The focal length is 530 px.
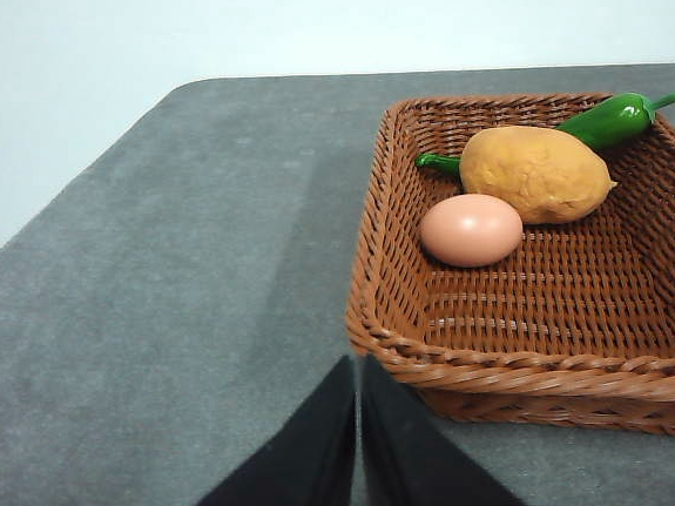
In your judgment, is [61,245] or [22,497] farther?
[61,245]

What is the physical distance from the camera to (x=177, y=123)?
23.23 inches

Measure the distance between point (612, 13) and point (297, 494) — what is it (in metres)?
0.739

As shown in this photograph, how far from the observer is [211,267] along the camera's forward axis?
0.357 meters

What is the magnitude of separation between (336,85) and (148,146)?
25.3 centimetres

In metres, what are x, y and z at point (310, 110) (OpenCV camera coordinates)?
(-0.030, -0.160, 0.599)

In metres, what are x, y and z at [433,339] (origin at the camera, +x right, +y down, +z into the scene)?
(0.049, 0.045, 0.273)

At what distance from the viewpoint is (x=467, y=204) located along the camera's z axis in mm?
305

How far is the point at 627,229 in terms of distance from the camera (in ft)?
1.121

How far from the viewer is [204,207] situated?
425 millimetres

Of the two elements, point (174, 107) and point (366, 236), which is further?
point (174, 107)

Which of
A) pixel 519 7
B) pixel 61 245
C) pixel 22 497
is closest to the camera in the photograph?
pixel 22 497

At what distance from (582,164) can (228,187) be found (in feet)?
0.904

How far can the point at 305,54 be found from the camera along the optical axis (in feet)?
2.261

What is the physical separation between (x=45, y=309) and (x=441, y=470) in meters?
0.321

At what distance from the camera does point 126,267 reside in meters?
0.365

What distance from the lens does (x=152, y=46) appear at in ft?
2.281

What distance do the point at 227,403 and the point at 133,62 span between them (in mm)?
589

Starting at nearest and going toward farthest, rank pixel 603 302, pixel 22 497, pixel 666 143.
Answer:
1. pixel 22 497
2. pixel 603 302
3. pixel 666 143

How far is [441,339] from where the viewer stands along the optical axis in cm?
27.3

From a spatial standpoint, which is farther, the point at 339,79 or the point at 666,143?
the point at 339,79

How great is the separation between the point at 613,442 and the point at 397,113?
10.42 inches

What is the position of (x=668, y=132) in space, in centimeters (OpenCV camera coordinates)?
(21.5, -7.9, 33.9)
